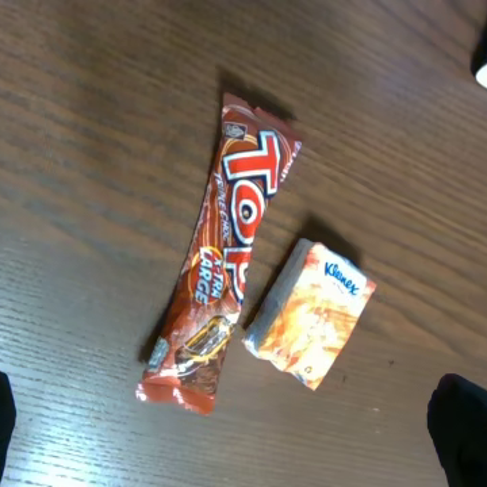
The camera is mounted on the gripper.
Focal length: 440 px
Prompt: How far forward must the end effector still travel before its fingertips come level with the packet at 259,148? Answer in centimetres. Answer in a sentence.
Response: The gripper's remaining advance to be level with the packet at 259,148 is 15.2 cm.

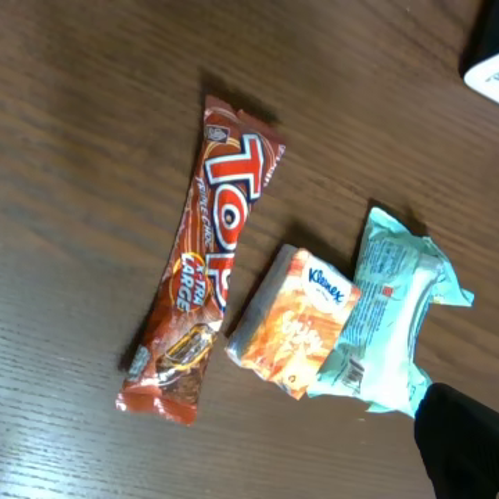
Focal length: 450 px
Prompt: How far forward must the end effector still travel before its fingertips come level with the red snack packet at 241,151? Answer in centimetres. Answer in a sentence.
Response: The gripper's remaining advance to be level with the red snack packet at 241,151 is 15.4 cm.

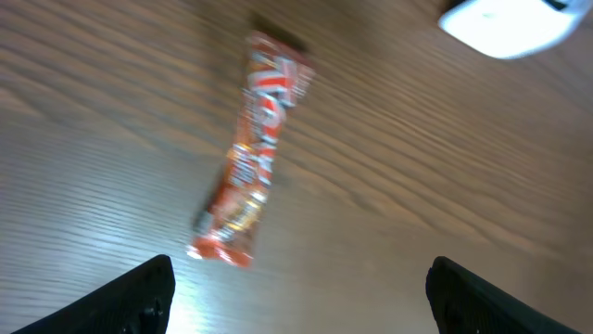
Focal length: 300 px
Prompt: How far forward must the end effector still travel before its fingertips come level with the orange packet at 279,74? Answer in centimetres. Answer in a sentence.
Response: The gripper's remaining advance to be level with the orange packet at 279,74 is 14.2 cm.

